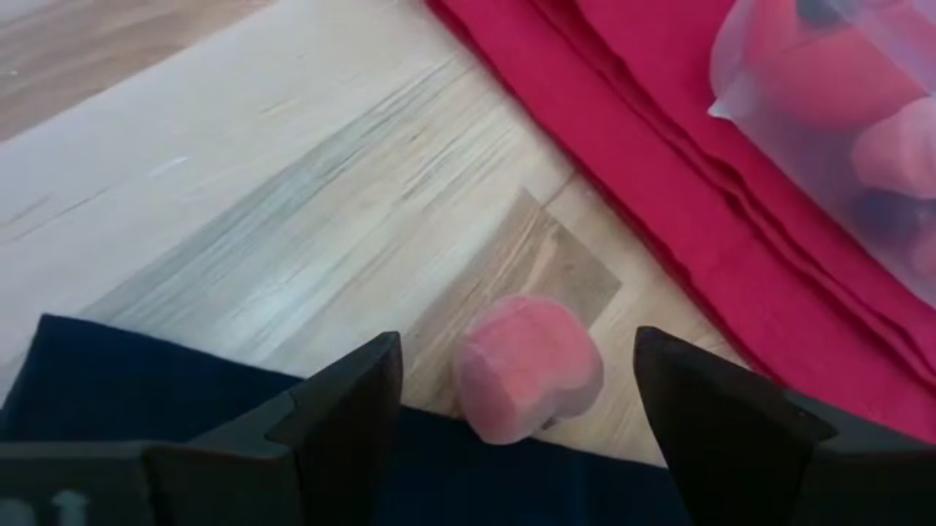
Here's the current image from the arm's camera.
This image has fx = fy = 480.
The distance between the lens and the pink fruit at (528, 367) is 0.103 m.
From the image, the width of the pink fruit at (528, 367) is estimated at 0.035 m.
